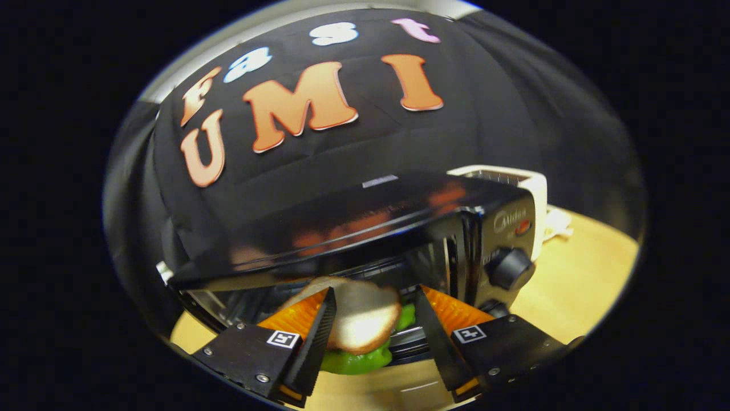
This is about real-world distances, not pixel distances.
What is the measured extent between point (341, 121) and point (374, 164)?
17.8 cm

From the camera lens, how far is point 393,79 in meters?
0.448

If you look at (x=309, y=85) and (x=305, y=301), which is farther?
(x=309, y=85)

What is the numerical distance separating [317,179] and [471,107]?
606mm

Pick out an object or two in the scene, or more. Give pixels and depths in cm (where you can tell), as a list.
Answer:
- toaster oven [365,228]
- small red light [522,226]
- round knob [509,268]: 8.3 cm
- sandwich [359,327]

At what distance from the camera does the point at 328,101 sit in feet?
1.485

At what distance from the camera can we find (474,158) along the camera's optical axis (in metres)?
0.542

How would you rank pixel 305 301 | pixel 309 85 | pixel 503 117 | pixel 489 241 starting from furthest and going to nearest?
pixel 503 117 > pixel 309 85 > pixel 305 301 > pixel 489 241

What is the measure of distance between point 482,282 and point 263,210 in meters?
0.602

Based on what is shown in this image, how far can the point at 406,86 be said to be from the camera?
45.8 cm

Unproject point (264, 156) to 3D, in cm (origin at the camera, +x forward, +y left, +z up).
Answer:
(48.2, 32.3, 20.0)

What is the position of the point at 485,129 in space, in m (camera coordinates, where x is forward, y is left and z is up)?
(0.513, -0.411, 0.344)

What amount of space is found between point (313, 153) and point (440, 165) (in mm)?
387

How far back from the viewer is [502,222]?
0.080 metres

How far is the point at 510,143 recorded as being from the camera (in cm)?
51.3

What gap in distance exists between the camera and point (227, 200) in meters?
0.506

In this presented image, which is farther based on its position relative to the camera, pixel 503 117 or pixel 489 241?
pixel 503 117

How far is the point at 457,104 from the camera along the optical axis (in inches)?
19.12
